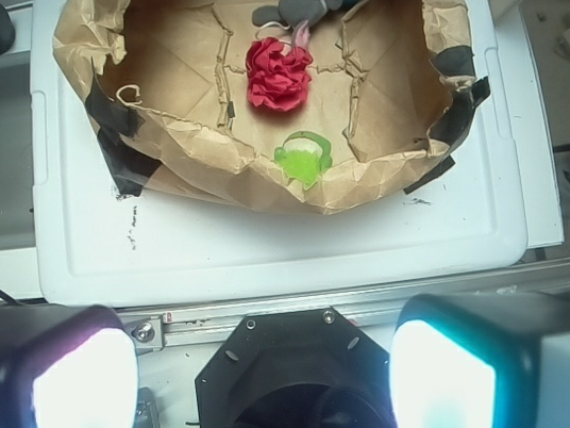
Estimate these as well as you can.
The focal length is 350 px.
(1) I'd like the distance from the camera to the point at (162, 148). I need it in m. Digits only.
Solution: 0.190
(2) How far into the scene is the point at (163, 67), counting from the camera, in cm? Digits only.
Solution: 28.7
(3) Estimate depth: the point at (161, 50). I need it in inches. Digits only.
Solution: 11.3
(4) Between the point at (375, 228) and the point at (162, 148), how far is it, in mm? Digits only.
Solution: 201
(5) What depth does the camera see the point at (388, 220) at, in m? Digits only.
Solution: 0.317
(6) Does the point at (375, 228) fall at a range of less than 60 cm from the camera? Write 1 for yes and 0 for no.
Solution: 1
